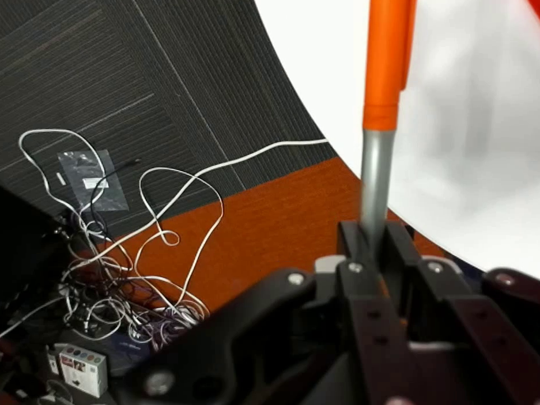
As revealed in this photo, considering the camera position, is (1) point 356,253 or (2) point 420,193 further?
(2) point 420,193

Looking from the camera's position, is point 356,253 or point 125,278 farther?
point 125,278

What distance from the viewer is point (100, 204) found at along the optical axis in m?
1.274

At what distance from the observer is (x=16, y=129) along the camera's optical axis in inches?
47.67

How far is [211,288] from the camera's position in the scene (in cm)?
137.1

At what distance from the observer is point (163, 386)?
0.276 ft

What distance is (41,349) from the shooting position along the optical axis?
1711 mm

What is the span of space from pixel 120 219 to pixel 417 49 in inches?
46.41

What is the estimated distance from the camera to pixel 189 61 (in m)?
0.993

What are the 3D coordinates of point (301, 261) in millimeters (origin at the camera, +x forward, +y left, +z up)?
(1229, -93, -171)

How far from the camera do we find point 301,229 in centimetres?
116.8

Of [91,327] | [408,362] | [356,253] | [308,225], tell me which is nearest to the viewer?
[408,362]

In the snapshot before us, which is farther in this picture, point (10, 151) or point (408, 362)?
point (10, 151)

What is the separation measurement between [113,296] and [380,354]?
1.512 m

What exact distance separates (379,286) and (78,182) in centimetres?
127.6

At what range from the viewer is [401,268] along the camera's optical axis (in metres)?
0.137

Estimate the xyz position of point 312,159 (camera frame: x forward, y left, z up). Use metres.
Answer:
(1.046, -0.106, 0.106)

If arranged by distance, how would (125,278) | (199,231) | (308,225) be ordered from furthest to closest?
1. (125,278)
2. (199,231)
3. (308,225)

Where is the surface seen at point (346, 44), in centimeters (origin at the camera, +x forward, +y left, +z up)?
(25.3, -4.6, 9.5)

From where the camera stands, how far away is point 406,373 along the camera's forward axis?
0.076 meters

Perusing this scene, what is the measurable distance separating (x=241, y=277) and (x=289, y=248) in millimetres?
203

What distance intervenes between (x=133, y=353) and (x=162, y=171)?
0.820 meters

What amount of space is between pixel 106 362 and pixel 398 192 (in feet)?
5.476
